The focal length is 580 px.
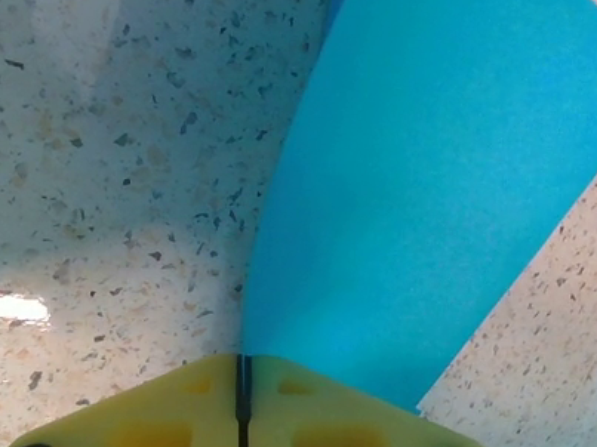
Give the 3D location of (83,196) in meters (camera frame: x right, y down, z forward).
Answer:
(-0.042, -0.005, 0.108)

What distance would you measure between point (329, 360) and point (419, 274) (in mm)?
32

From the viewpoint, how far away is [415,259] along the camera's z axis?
152 mm

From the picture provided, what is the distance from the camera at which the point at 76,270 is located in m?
0.113

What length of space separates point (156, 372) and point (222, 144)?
5.5 centimetres

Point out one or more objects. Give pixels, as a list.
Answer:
- sheet (445, 159)

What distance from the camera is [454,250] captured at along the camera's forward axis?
6.14 inches

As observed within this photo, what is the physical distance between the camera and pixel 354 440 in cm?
7.3

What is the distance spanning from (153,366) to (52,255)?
1.48 inches

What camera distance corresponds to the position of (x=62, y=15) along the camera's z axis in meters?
0.094

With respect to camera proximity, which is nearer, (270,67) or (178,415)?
(178,415)

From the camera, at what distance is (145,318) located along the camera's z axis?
126 millimetres

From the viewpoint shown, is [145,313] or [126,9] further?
[145,313]

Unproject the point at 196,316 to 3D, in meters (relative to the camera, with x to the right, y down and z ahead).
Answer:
(-0.024, 0.021, 0.133)

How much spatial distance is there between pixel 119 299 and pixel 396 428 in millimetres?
71

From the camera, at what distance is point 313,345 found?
0.494ft

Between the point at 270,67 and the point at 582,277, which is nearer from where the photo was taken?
the point at 270,67

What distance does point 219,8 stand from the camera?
109 mm
